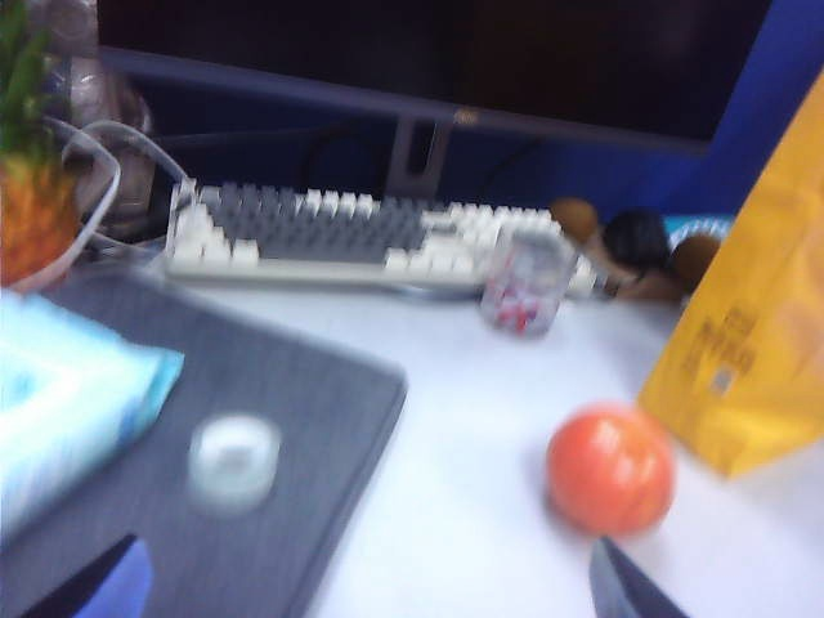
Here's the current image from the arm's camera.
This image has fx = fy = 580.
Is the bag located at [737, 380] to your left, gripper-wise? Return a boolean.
false
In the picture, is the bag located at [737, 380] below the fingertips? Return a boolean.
false
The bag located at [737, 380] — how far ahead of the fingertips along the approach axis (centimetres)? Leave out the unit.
28
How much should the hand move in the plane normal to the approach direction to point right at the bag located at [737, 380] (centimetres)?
right: 23, down: 17
